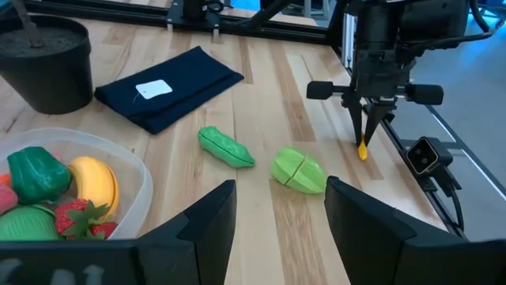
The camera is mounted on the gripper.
Query: How much approach distance remains between the fingertips and the green pea pod at pixel column 217, row 142, in mm?
Result: 229
Query: How much approach distance remains between the fingertips and the green pepper at pixel column 41, row 177, in mm?
Result: 119
Query: How much approach distance remains between the fingertips and the banana at pixel column 93, row 176, in mm?
Result: 142
Query: Based on this wrist cam shot, is the green pepper at pixel column 41, row 177 left of where the TCP is now? Yes or no?
Result: Yes
